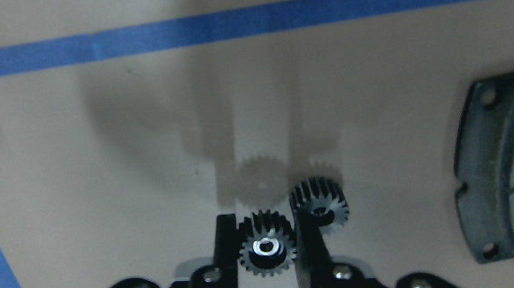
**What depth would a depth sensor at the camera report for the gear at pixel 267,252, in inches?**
6.0in

